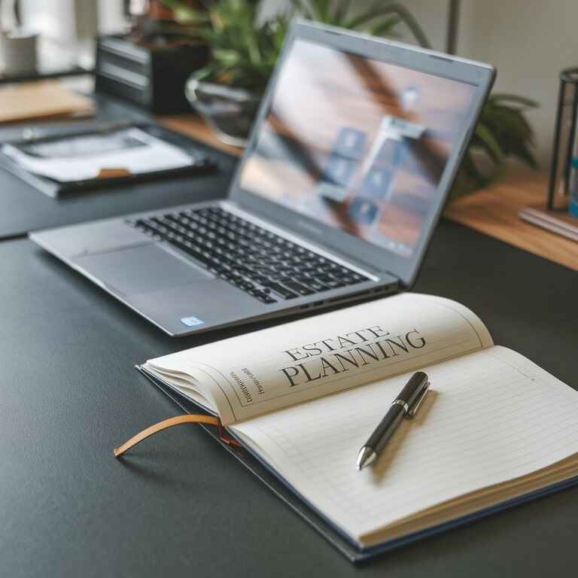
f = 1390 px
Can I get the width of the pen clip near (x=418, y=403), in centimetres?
0.5 centimetres
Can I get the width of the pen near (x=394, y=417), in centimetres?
1.0 centimetres
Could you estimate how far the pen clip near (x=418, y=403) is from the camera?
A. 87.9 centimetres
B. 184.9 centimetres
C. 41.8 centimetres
A. 87.9 centimetres
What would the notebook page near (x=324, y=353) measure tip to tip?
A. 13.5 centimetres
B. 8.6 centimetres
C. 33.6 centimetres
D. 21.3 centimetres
D. 21.3 centimetres
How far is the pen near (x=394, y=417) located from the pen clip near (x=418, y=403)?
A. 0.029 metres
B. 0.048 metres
A. 0.029 metres
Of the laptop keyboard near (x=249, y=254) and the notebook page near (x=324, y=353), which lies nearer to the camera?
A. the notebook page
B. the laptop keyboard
A. the notebook page
